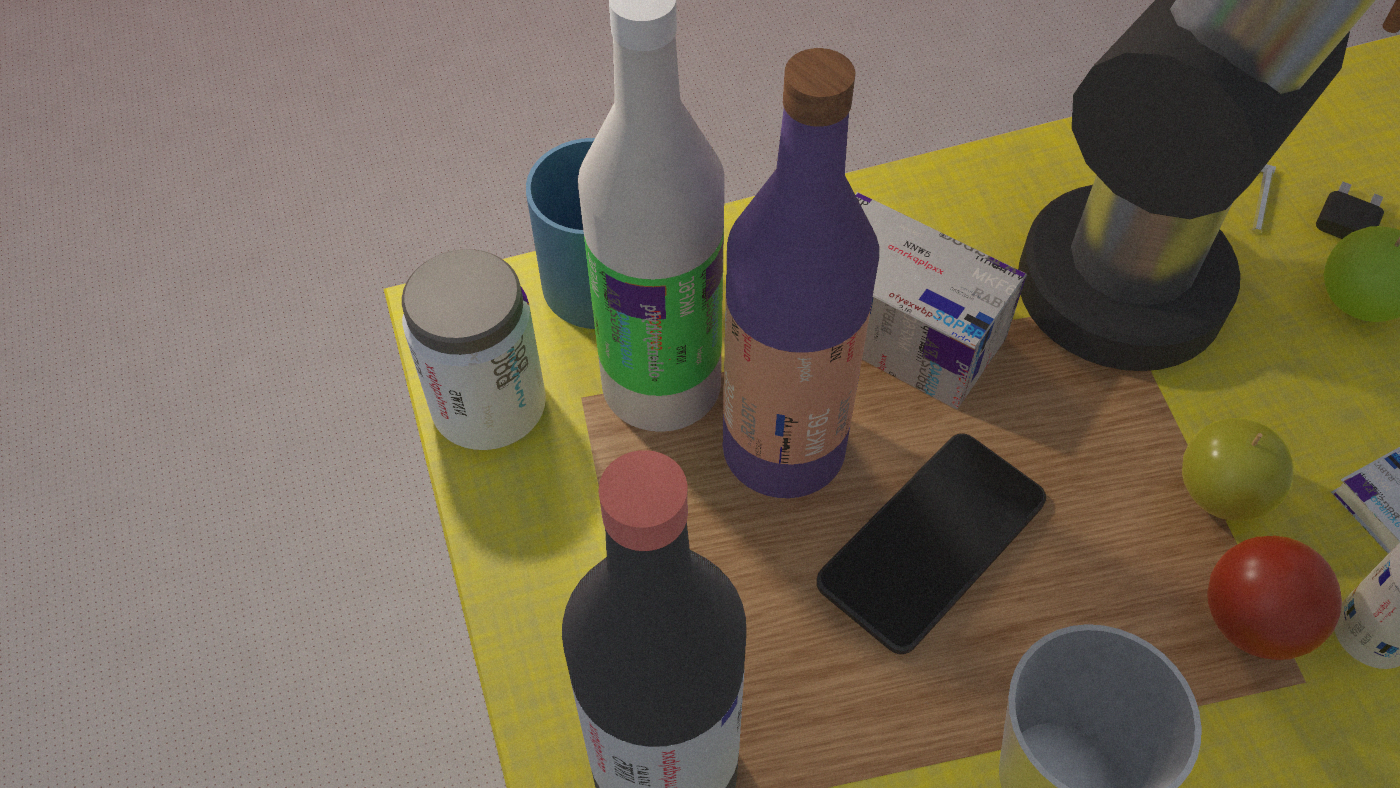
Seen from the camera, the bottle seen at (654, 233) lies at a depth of 0.652 m.
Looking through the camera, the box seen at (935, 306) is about 0.776 m away.
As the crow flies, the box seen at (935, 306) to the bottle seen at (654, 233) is 0.207 m.
